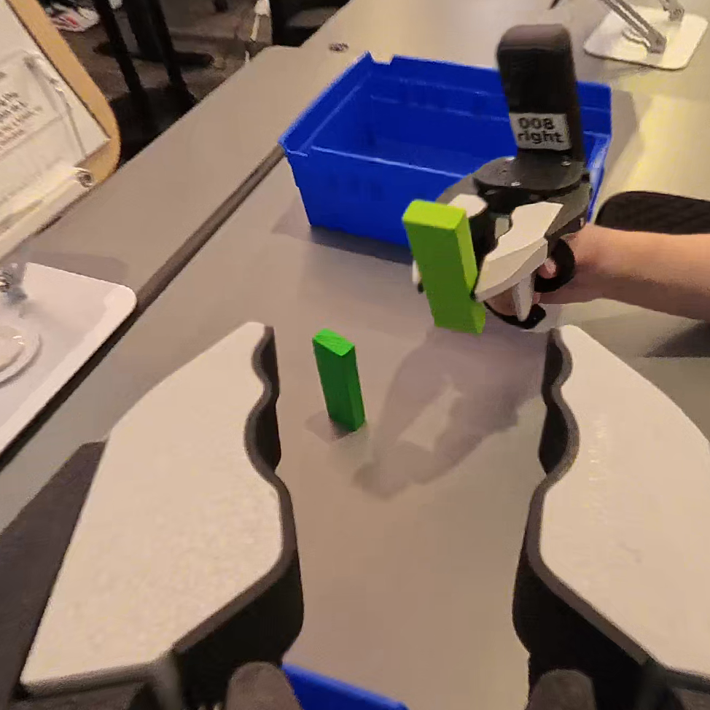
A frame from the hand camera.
[request] Find out if point column 174, row 560 is farther than 6 inches from the camera
Answer yes or no.
[reply] No
[request] Is it the blue bin at column 400, row 133 or the dark green pillar block at column 340, row 380 that's farther from the camera?
[reply] blue bin
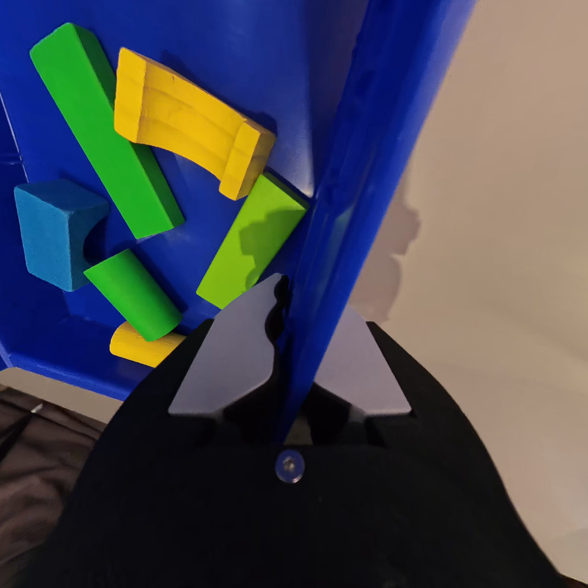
[request] Find out if the light green block at column 251, row 241 is farther than 2 inches from the camera
Answer yes or no.
[reply] Yes
[request] Is it the yellow arch block at column 187, row 127 or point column 84, row 253 that's farther from the camera?
[reply] point column 84, row 253
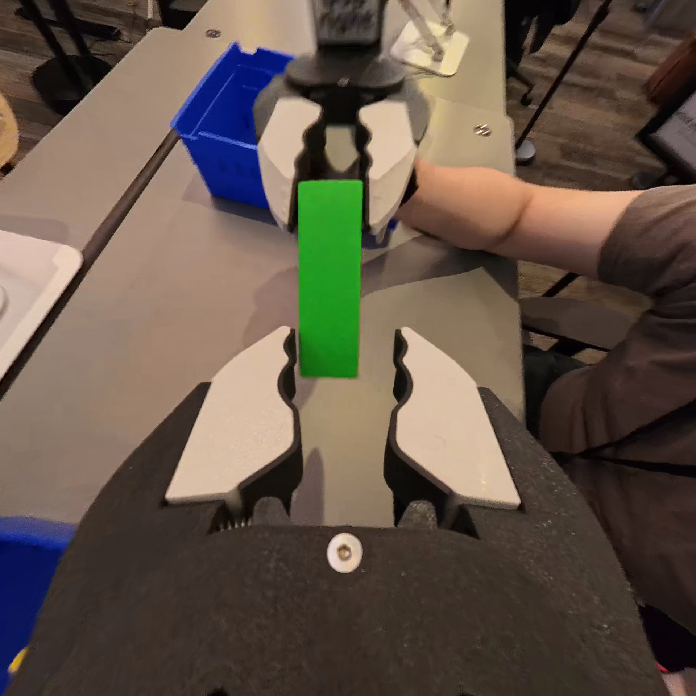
[request] Find out if the grey table at column 169, row 339 is farther than 6 inches from the camera
Answer yes or no.
[reply] Yes
[request] Is it the blue bin at column 222, row 124 or the white tray at column 30, row 271 that's farther from the camera?
[reply] blue bin
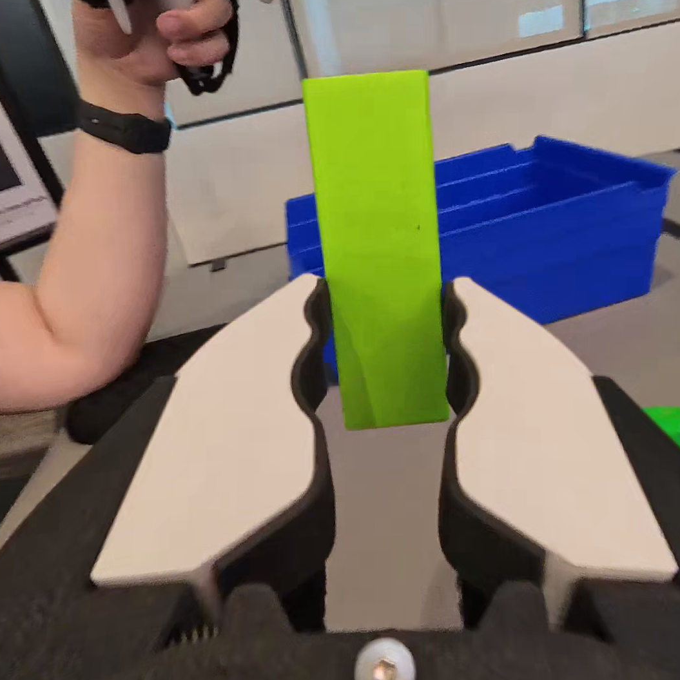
[request] Find out if the lime green pillar block at column 377, row 242 is farther than 3 inches from the camera
Answer yes or no.
[reply] Yes
[request] Is it point column 264, row 505 or point column 540, row 177 that's farther from the camera?
[reply] point column 540, row 177
